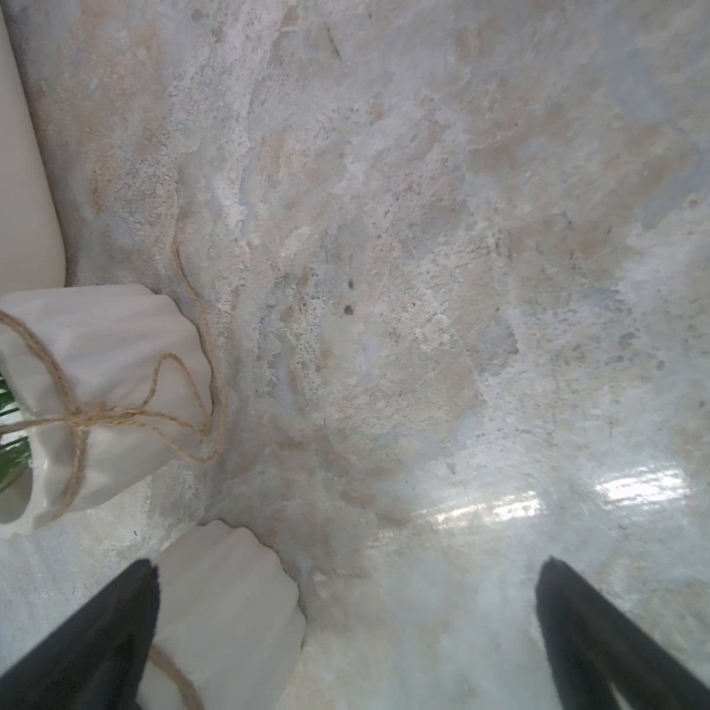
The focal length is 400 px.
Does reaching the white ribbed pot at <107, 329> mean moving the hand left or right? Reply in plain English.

From the hand's current position, the white ribbed pot at <107, 329> is to the left.

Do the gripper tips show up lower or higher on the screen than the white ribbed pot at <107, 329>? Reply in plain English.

The gripper tips are lower in the photo.

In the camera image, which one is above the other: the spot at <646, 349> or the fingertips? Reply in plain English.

In the camera image, the spot at <646, 349> is above the fingertips.

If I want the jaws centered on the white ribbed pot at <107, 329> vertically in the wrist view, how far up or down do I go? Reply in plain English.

Seen from the wrist camera, the white ribbed pot at <107, 329> sits off the gripper axis vertically, at 19 mm up.

